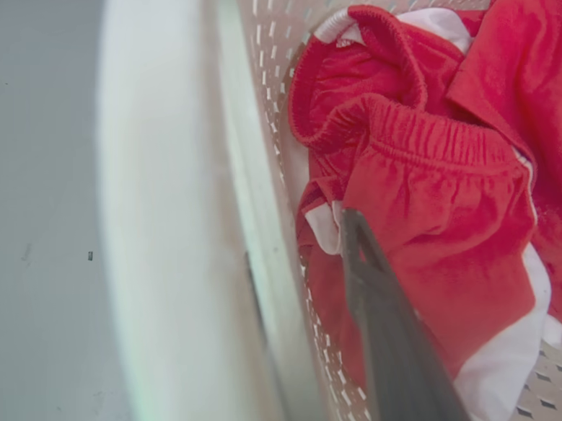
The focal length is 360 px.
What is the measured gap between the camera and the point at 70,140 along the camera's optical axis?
450 mm

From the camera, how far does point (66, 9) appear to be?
46.4 centimetres

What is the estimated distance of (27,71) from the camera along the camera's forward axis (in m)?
0.46

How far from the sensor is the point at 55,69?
0.46m

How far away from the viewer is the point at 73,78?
0.46 meters

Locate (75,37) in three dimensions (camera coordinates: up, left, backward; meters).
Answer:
(0.218, 0.257, -0.461)

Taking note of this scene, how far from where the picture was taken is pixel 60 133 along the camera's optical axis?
1.483 feet

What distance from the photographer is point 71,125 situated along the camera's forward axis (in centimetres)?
45.2

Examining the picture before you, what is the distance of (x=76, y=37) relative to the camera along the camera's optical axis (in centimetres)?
46.2

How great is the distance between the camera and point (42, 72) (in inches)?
18.05
